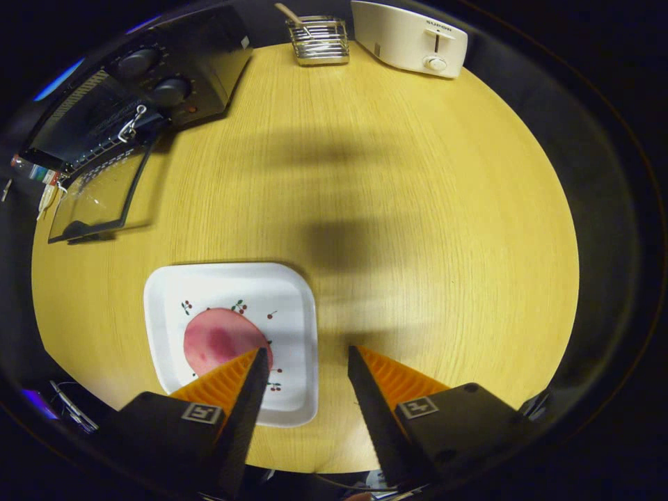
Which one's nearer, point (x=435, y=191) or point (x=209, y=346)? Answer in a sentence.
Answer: The nearer to the camera, of point (x=435, y=191) and point (x=209, y=346), is point (x=209, y=346).
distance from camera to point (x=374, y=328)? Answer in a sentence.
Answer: The range from the camera to point (x=374, y=328) is 0.158 m.
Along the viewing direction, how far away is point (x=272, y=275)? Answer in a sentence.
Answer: The distance between the lens and point (x=272, y=275) is 0.166 m.
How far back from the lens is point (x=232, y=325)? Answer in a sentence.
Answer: The estimated depth of point (x=232, y=325) from the camera is 0.157 m.
